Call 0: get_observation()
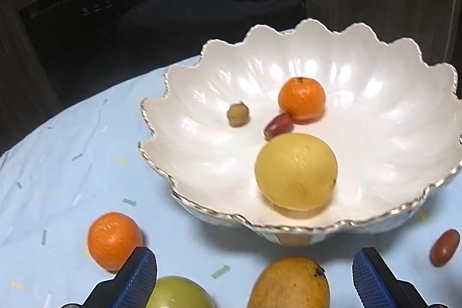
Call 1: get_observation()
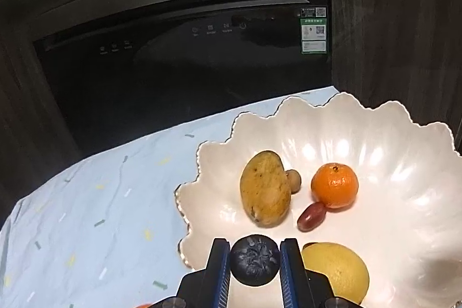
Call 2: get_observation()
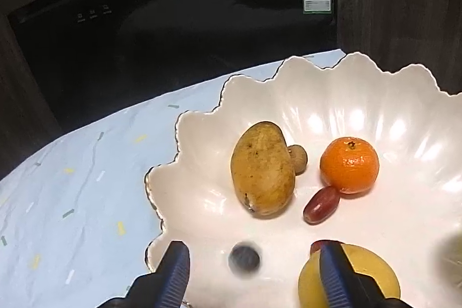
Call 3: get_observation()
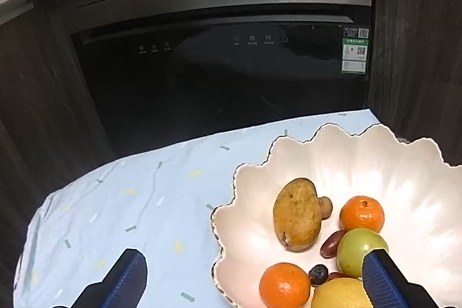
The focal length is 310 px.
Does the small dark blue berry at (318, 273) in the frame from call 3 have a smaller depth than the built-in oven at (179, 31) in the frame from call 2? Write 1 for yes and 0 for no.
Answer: 1
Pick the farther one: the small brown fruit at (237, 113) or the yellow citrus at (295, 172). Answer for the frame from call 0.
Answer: small brown fruit
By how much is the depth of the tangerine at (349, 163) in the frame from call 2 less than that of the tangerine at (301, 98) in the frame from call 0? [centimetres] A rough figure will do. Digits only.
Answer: 6
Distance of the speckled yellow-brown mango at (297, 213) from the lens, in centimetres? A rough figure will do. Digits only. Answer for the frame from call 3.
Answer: 29
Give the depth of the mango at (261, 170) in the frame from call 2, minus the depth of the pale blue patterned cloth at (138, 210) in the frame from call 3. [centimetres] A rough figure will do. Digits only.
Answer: -14
